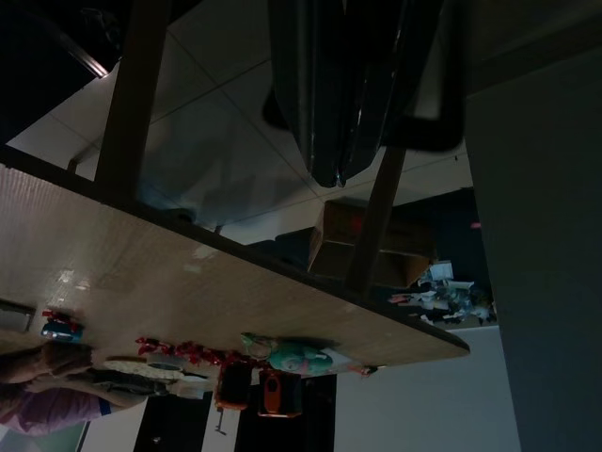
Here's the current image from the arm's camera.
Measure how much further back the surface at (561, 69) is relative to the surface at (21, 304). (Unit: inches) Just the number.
11.0
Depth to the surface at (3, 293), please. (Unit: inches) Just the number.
19.5
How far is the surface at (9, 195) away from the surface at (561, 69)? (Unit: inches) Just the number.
39.2
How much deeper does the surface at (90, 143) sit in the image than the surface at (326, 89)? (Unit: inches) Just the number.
44.7
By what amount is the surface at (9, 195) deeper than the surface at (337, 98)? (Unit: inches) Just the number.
8.1
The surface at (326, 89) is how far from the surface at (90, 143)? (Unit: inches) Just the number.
53.3
